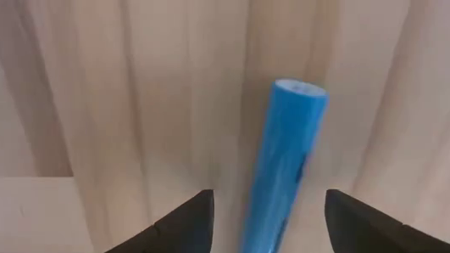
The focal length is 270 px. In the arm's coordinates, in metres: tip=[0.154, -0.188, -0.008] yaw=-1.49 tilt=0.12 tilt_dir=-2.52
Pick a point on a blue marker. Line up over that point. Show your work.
Blue marker: at (280, 183)
Where the gripper would land: (272, 201)
Error right in the image ≈ 0.001 m
Error up in the image ≈ 0.013 m
Image right, in the arm's axes = (cos(yaw), sin(yaw)) = (cos(-1.49), sin(-1.49)) = (0.081, -0.997)
Image up, in the arm's axes = (-sin(yaw), cos(yaw)) = (0.997, 0.081)
Move = error right × image right + error up × image up = 0.001 × (0.081, -0.997) + 0.013 × (0.997, 0.081) = (0.013, 0.000) m
Goal = tip + move = (0.154, -0.188) + (0.013, 0.000) = (0.167, -0.188) m
Distance to move = √(0.013² + 0.000²) = 0.013 m
Lined up to begin with (within 0.02 m)? 0.013 < 0.02, so yes
